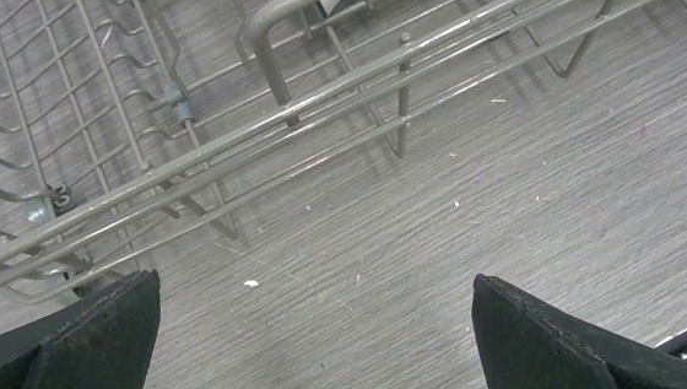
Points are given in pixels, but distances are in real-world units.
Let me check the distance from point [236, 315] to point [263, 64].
8.0 in
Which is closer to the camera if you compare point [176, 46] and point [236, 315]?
point [236, 315]
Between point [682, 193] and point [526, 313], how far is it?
10.7 in
